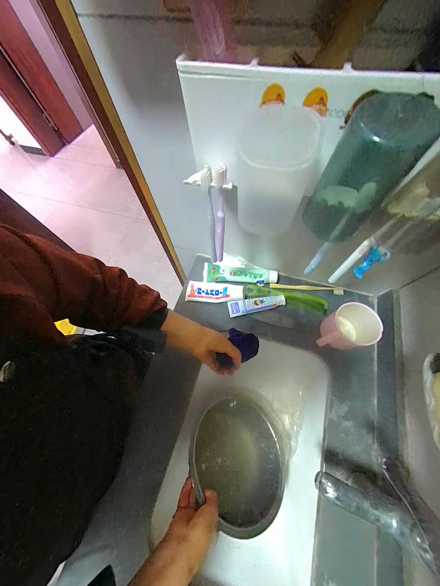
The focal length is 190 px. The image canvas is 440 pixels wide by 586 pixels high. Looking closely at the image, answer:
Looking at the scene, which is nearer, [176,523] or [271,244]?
[176,523]

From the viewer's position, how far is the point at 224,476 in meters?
0.401

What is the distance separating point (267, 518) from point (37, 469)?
394 millimetres

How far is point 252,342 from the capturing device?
40.8 cm

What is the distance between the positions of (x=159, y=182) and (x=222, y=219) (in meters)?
0.197

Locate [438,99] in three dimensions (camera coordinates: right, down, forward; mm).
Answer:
(176, -156, 156)

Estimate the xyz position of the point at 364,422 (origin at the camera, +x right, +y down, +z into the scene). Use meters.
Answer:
(0.290, 0.260, 0.387)

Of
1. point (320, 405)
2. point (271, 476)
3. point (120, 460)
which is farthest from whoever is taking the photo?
point (320, 405)

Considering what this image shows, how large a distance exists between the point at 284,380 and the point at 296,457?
0.560 ft

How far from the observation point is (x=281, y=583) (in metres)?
0.345

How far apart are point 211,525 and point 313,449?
0.297 meters

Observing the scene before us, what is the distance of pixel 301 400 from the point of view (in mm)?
510

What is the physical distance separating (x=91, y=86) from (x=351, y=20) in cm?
31.6

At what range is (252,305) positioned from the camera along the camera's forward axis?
478 mm

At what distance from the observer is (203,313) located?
493 millimetres

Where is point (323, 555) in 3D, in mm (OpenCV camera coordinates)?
(176, 445, 329)

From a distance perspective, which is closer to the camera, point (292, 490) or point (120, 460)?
point (120, 460)

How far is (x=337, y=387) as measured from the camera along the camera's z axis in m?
0.418

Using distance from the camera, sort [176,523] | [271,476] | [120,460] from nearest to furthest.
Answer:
1. [176,523]
2. [120,460]
3. [271,476]

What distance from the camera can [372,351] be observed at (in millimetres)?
430

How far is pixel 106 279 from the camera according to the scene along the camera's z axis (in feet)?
0.941

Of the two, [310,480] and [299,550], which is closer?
[299,550]

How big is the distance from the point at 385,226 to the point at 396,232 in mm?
16
